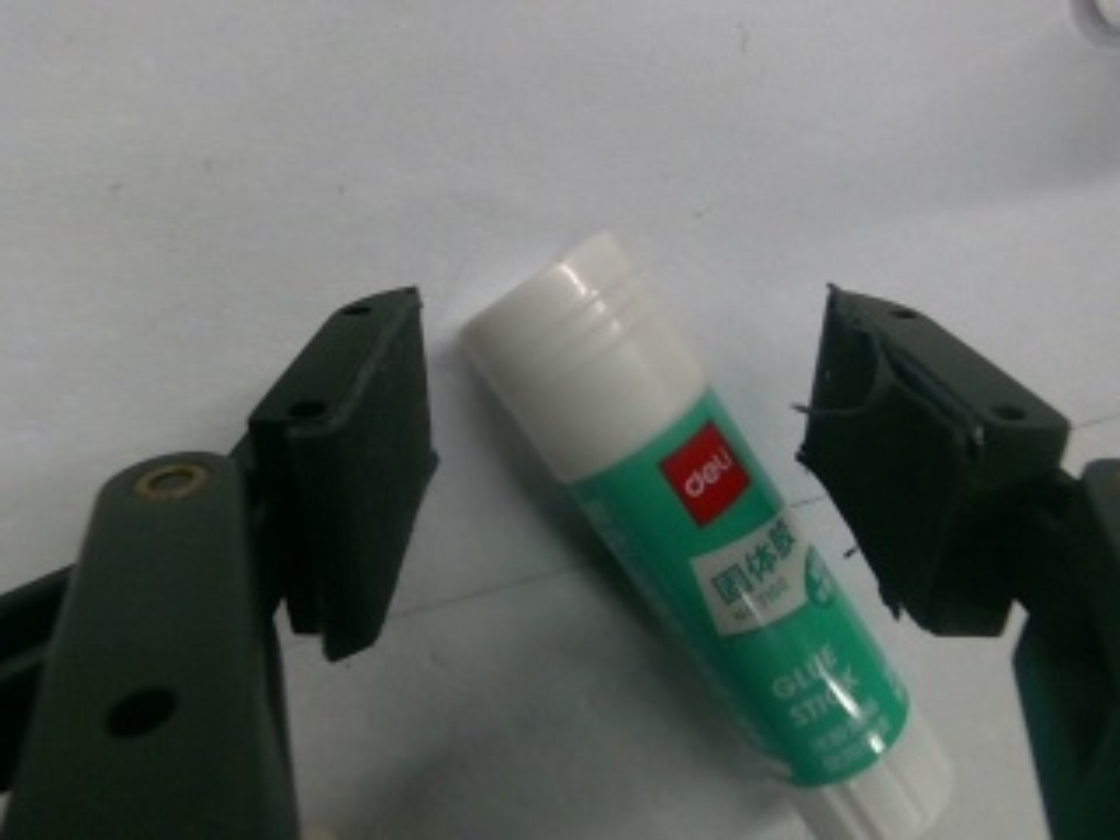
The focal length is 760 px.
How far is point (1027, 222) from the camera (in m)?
0.140
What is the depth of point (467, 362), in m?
0.115
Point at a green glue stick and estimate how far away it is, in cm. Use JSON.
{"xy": [589, 365], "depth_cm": 9.4}
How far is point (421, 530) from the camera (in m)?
0.114
